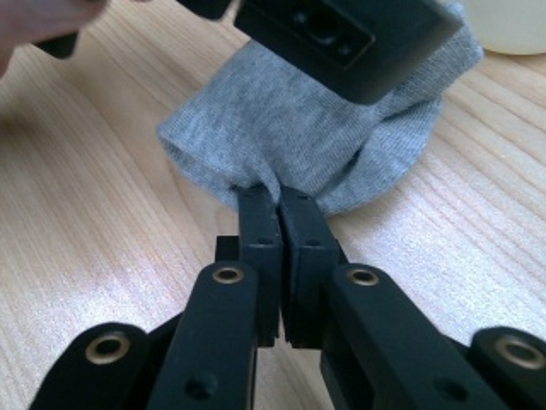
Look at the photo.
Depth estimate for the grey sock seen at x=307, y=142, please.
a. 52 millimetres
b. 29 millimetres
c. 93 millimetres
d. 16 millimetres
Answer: c. 93 millimetres
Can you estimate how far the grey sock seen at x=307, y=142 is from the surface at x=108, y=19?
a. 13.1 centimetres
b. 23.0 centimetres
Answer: a. 13.1 centimetres
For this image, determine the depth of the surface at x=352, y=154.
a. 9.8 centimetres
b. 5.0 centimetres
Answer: a. 9.8 centimetres
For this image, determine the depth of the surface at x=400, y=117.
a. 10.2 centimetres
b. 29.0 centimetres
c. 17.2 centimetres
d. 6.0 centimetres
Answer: a. 10.2 centimetres
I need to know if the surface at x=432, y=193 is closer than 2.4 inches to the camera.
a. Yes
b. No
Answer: b. No
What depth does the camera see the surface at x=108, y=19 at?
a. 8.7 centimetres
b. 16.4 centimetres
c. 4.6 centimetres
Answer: b. 16.4 centimetres
